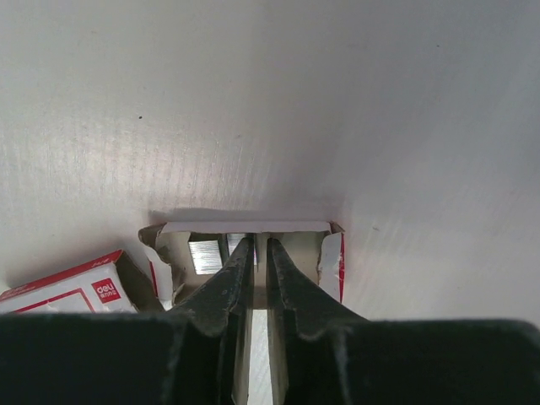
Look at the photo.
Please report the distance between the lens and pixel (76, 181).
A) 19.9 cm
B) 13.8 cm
B
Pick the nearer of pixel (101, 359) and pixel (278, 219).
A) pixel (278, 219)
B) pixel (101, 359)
B
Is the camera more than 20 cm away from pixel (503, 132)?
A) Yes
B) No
B
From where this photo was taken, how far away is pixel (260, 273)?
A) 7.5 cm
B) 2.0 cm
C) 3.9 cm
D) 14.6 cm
D
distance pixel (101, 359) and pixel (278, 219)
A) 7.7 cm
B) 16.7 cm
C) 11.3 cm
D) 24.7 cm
C
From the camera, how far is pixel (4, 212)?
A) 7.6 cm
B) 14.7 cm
B
